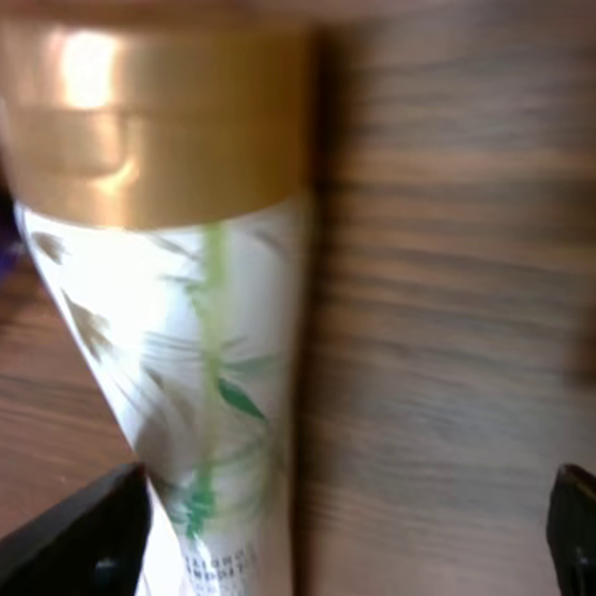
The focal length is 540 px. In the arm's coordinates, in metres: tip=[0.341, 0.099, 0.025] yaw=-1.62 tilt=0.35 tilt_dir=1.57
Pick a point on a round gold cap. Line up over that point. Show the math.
Round gold cap: pixel (149, 100)
Spot straight below the gripper: (399, 384)
Offset right in the picture ≈ -0.033 m
Offset up in the picture ≈ 0.064 m
Picture right, in the arm's axes = (cos(yaw), sin(yaw)) = (cos(-1.62), sin(-1.62)) = (-0.049, -0.999)
Picture up, in the arm's axes = (-sin(yaw), cos(yaw)) = (0.999, -0.049)
Move = offset right × picture right + offset up × picture up = -0.033 × (-0.049, -0.999) + 0.064 × (0.999, -0.049) = (0.066, 0.030) m
New position = tip + move = (0.341, 0.099) + (0.066, 0.030) = (0.407, 0.129) m
Length of the move = √(0.066² + 0.030²) = 0.072 m
Already lined up (within 0.02 m)? 0.072 ≥ 0.02, so no
